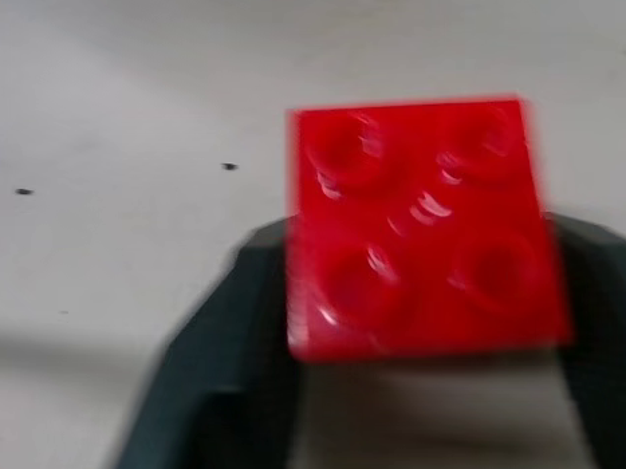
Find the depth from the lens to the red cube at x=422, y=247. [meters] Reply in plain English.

The estimated depth of the red cube at x=422, y=247 from the camera is 0.074 m.

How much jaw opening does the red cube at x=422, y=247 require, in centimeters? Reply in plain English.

To grasp the red cube at x=422, y=247, the gripper must open about 3.8 cm.

